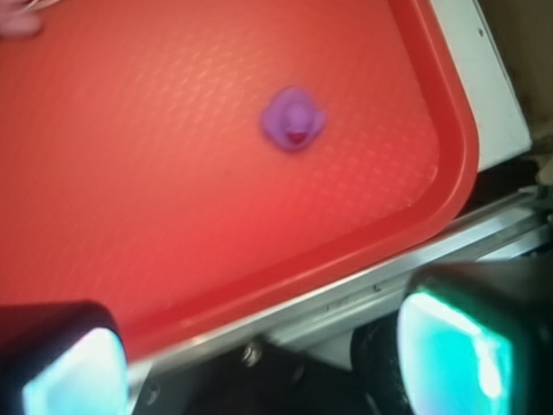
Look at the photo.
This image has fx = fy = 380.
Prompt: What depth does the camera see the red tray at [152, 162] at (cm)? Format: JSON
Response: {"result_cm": 23.8}

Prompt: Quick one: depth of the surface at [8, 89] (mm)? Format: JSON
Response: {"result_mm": 229}

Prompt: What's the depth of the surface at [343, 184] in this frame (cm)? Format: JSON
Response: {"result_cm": 24.7}

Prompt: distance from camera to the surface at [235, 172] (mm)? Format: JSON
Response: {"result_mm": 242}

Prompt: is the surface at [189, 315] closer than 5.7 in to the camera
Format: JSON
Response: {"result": false}

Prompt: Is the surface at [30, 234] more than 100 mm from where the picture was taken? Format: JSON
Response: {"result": true}

